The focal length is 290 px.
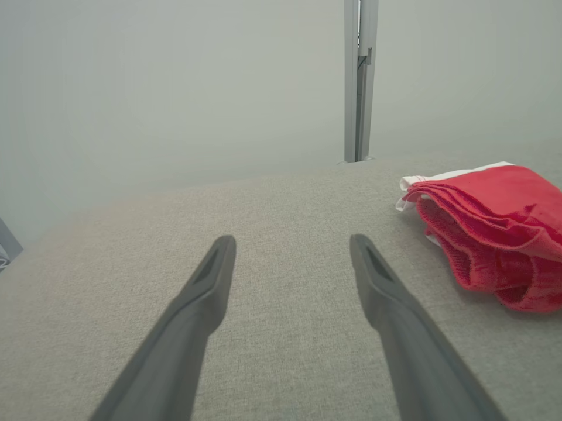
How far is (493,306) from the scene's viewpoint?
18.2 centimetres

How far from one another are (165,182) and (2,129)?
0.355 m

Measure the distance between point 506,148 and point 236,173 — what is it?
1.870 feet

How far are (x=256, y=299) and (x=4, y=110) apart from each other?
763mm

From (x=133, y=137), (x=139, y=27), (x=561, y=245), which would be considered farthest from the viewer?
(x=133, y=137)

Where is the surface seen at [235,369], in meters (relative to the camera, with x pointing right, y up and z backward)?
(-0.028, -0.098, -0.172)

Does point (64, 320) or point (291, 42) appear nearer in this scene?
point (64, 320)

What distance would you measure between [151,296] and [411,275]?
206 mm

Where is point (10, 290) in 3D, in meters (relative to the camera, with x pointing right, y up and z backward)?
(-0.263, -0.078, -0.280)

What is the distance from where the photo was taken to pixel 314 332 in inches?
7.28

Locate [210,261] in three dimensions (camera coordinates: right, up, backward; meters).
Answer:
(-0.021, -0.015, -0.088)

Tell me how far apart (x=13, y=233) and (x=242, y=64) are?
2.475ft

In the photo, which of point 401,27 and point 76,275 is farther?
point 401,27

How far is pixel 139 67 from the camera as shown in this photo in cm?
62.0

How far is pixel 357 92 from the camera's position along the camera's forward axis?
695 millimetres

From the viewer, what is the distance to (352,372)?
0.161 meters

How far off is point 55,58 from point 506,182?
79.2cm

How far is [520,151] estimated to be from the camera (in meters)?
0.401

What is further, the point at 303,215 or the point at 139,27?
the point at 139,27

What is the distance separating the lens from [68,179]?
0.724 m

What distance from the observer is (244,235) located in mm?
287

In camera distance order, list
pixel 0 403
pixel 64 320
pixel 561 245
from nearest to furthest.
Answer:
pixel 561 245 < pixel 0 403 < pixel 64 320

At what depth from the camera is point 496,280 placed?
0.169 metres
